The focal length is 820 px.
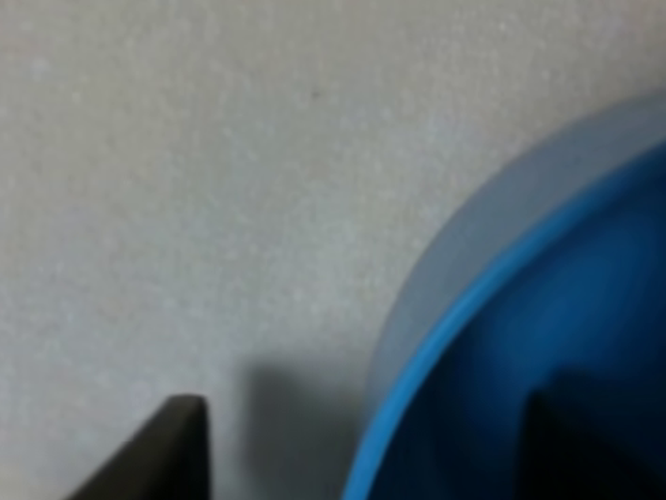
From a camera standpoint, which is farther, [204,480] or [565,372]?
[565,372]

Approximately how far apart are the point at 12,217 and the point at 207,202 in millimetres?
33

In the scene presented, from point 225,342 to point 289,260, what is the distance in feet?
0.061

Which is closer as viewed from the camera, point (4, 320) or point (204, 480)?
point (204, 480)

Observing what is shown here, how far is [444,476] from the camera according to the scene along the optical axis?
14.0 cm

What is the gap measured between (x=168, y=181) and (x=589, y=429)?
76 mm

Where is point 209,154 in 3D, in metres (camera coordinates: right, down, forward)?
(-0.020, -0.016, 0.136)

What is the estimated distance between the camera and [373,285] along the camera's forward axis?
0.141 metres

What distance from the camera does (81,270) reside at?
14.1 centimetres

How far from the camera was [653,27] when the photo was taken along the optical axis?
129mm

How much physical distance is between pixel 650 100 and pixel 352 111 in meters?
0.047

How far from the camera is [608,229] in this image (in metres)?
0.130

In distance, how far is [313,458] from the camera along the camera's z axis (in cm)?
15.0

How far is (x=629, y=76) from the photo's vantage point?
131 mm

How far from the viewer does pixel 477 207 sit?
13.1 cm

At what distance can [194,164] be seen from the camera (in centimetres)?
13.6

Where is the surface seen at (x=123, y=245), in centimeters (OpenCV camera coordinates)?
(-3.5, -0.1, 14.0)

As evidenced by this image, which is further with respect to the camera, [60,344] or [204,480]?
[60,344]

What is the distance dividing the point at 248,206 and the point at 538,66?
52 millimetres

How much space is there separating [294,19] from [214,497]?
0.280 ft

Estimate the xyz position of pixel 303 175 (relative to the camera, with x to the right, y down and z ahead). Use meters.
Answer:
(-0.005, -0.012, 0.136)
